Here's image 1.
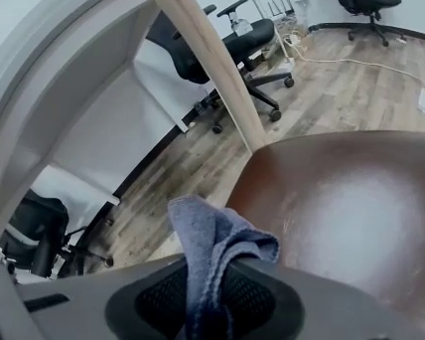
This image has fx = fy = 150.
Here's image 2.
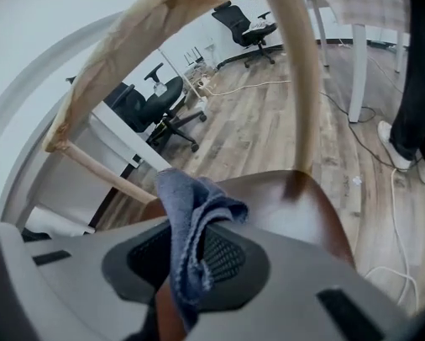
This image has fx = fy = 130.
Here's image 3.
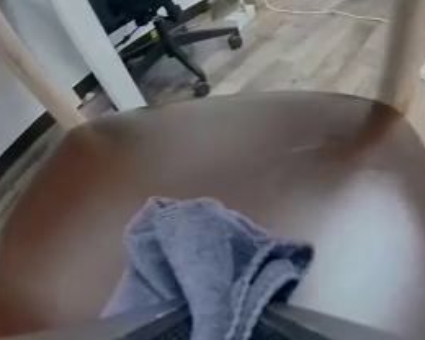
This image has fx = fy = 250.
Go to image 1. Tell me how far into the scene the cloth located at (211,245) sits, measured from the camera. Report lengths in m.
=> 0.083 m.
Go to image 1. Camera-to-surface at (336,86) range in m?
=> 0.728 m.
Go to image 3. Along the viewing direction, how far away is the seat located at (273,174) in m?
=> 0.155 m.
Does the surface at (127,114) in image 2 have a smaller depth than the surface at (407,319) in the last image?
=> No.
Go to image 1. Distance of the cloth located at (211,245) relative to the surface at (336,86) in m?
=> 1.150 m.
